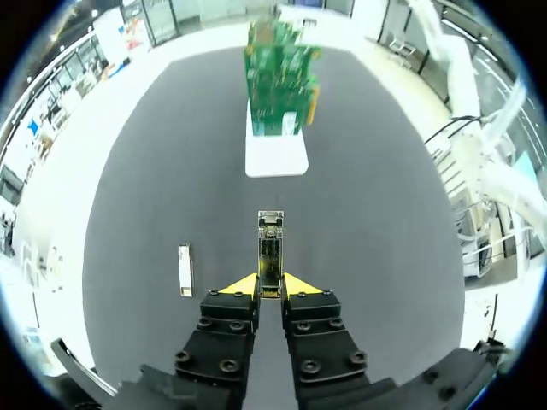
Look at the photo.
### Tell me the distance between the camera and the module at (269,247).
11.8 cm.

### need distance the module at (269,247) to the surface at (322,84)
37.8 cm.

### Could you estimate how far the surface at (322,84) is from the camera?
32.1 cm.

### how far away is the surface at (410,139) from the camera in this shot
27.2 cm.

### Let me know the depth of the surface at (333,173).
23.2 cm.

